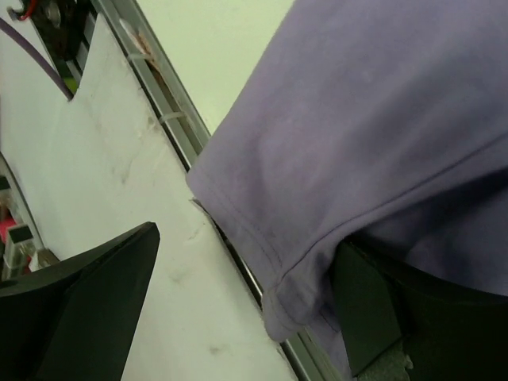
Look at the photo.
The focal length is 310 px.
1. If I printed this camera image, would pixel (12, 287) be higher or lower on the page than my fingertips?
Lower.
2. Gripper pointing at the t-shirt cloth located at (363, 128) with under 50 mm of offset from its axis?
No.
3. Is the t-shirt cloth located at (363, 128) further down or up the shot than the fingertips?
Up.
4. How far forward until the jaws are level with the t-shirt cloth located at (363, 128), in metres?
0.014
